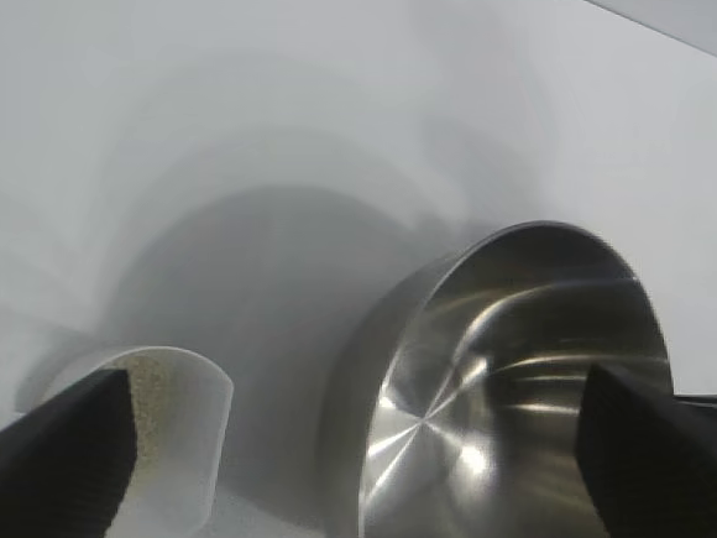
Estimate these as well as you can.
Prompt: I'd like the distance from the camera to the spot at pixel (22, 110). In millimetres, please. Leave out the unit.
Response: 291

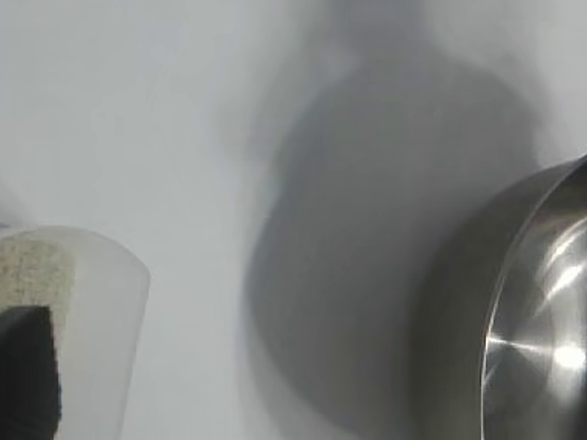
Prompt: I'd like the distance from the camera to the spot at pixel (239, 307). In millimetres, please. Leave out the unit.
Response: 348

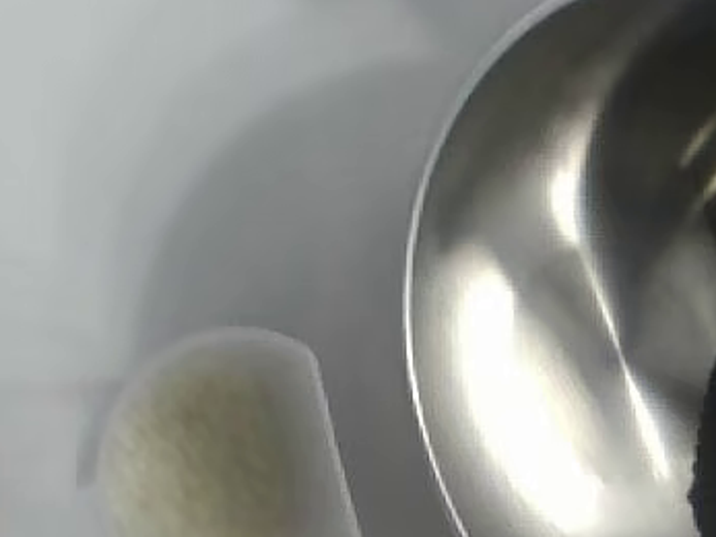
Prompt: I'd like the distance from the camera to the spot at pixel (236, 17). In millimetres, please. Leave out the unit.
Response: 380

